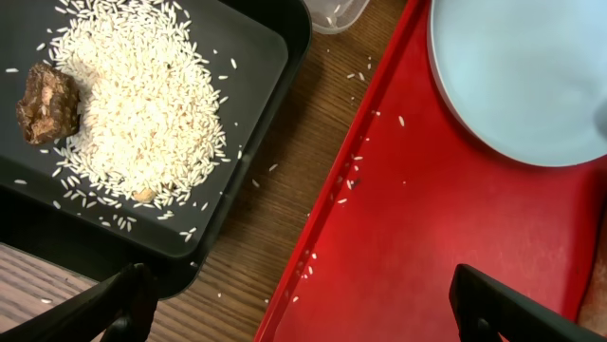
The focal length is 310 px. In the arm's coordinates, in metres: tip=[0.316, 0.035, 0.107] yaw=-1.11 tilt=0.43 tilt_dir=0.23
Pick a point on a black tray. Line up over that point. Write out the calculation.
Black tray: at (258, 32)
Spot straight below the gripper: (284, 214)
Gap right in the picture ≈ -0.019 m
Gap up in the picture ≈ 0.121 m
Picture right, in the arm's axes = (cos(yaw), sin(yaw)) = (cos(-1.11), sin(-1.11)) = (0.445, -0.896)
Picture up, in the arm's axes = (-sin(yaw), cos(yaw)) = (0.896, 0.445)
Move = gap right × picture right + gap up × picture up = -0.019 × (0.445, -0.896) + 0.121 × (0.896, 0.445) = (0.100, 0.071) m
Goal = tip + move = (0.316, 0.035) + (0.100, 0.071) = (0.416, 0.106) m
Distance to move = √(0.100² + 0.071²) = 0.123 m
Lined up already (within 0.02 m)? 0.123 ≥ 0.02, so no
